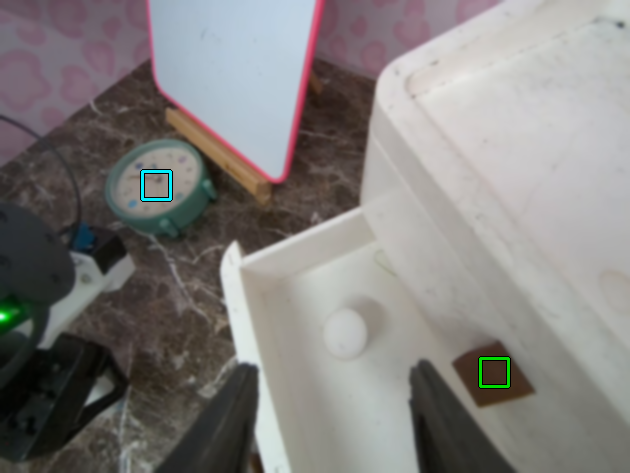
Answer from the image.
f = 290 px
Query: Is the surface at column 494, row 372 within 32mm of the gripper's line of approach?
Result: no
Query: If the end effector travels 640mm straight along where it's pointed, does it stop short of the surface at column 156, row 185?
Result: no
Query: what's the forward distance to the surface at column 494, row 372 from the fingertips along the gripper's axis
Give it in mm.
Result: roughly 21mm
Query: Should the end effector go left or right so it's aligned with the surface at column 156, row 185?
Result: left
